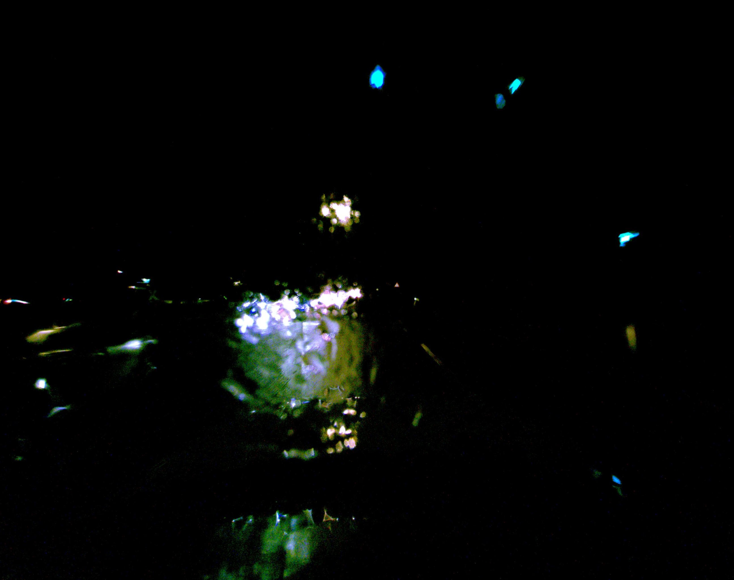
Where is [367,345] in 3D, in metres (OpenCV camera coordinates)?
(-0.15, 1.68, 8.19)

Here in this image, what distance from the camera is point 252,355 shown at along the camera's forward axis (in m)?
7.16

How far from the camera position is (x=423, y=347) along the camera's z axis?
7904 millimetres

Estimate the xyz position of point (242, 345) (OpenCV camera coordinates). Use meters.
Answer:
(-4.10, 1.76, 8.66)

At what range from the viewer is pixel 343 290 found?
2555 centimetres

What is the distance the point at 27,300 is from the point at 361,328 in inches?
1831

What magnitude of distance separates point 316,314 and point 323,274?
21.6 ft

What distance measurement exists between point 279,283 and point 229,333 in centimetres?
613

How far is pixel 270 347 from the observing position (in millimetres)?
8181

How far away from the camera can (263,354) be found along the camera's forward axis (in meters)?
7.23

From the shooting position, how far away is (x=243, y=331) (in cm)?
1205

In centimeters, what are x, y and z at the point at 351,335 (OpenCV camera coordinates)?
(-78, 171, 1014)

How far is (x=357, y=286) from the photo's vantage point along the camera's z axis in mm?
25785

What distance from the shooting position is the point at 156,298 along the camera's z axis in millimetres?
16648

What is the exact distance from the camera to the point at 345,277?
2558cm

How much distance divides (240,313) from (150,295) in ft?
23.2

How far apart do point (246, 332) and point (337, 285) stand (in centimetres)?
1430
